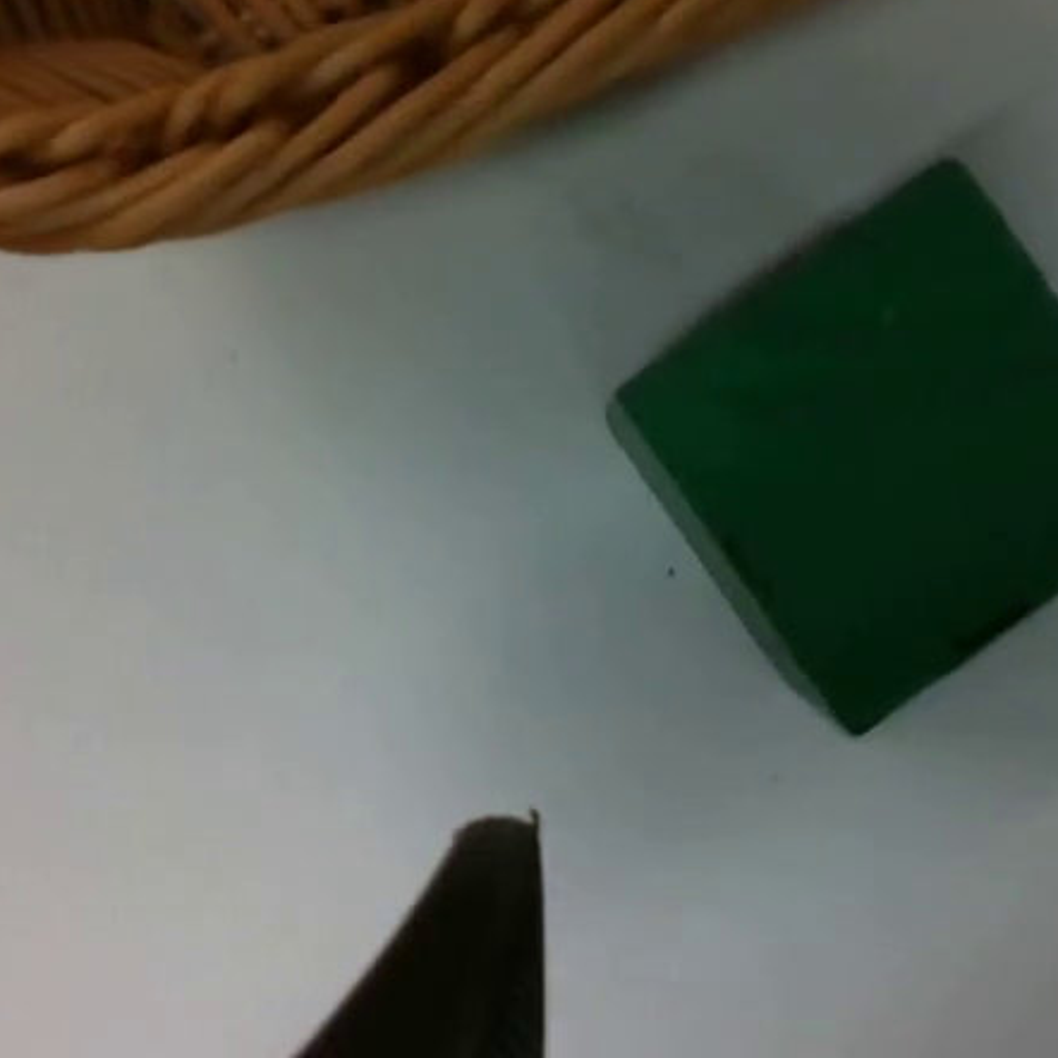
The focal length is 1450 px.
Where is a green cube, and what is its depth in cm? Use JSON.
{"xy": [896, 448], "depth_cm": 16.7}
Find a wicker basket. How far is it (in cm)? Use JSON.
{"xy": [70, 77], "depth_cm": 16.6}
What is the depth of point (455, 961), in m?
0.090
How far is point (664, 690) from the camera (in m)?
0.214
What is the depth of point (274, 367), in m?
0.214
